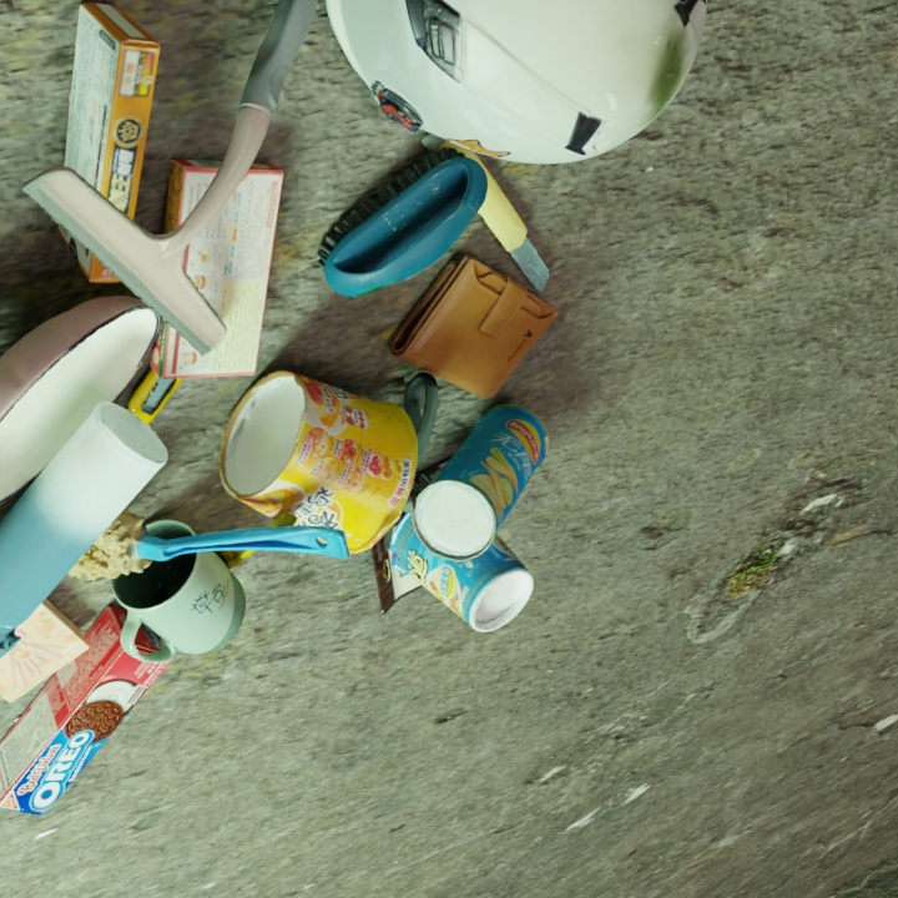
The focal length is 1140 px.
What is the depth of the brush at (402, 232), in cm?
85.8
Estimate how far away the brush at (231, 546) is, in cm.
87.4
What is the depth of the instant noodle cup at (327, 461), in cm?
92.1
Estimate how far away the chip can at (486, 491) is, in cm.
99.3
